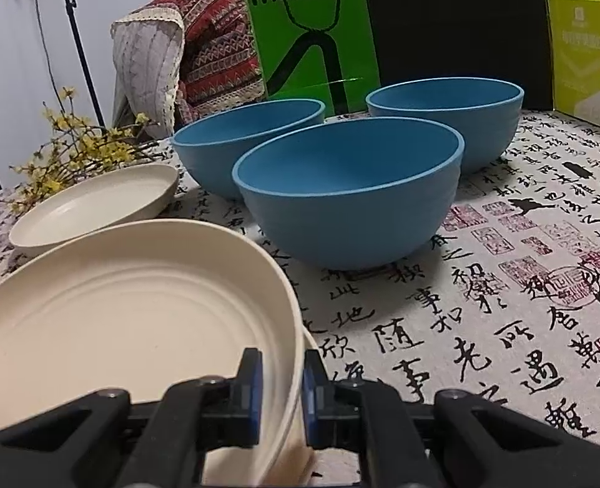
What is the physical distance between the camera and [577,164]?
0.404 meters

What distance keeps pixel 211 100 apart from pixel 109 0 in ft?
3.323

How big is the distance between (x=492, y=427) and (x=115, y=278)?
0.200 m

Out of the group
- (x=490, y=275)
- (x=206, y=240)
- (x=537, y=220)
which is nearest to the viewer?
(x=206, y=240)

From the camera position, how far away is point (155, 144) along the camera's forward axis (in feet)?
2.512

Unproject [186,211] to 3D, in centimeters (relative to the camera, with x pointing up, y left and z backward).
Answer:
(3.3, 11.5, -46.5)

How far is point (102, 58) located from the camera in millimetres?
1753

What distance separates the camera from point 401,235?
264 millimetres

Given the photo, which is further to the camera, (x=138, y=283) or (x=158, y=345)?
(x=138, y=283)

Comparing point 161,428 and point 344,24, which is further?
point 344,24

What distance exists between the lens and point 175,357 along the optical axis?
0.186 meters

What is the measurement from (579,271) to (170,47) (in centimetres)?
109.8

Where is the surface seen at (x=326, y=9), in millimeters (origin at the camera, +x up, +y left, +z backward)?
(347, -43, -627)

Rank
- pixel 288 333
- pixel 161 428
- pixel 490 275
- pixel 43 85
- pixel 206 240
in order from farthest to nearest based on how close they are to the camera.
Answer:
1. pixel 43 85
2. pixel 490 275
3. pixel 206 240
4. pixel 288 333
5. pixel 161 428

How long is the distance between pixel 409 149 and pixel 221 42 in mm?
992

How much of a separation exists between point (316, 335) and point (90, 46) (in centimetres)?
191.9

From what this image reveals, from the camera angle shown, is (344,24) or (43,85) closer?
(344,24)

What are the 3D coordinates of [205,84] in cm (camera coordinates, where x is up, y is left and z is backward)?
(44.2, 25.9, -121.2)

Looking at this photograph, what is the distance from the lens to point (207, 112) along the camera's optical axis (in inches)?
48.63

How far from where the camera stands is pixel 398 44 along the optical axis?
0.643 metres

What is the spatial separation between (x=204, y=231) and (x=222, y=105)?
1093mm

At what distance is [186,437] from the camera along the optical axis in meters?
0.072

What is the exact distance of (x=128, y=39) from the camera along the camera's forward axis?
1.161 metres
